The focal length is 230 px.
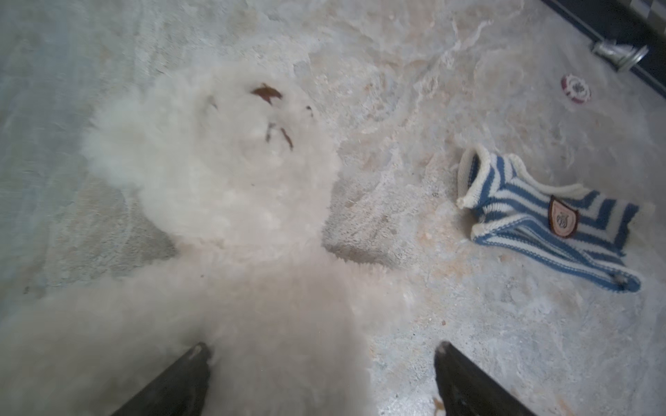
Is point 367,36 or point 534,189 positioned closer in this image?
point 534,189

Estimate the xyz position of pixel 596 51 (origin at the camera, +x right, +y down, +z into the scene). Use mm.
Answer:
(387, -224, 328)

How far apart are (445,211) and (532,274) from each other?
10.1 cm

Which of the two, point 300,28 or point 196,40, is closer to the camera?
point 196,40

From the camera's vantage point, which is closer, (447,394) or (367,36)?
(447,394)

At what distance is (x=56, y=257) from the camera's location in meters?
0.162

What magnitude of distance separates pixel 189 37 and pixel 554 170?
0.409m

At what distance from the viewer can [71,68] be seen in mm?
197

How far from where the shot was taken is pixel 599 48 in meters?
0.326

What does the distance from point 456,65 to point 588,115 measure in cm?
18.4

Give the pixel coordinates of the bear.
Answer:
[231, 187]

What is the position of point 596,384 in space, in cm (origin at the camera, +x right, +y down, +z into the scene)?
(24.6, 13.5, 20.7)

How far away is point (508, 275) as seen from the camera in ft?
0.723

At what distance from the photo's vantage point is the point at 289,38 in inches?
9.63

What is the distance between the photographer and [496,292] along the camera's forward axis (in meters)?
0.213

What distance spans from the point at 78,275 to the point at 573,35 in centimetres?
61.7

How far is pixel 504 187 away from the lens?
0.710 ft

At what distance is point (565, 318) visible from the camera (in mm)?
219
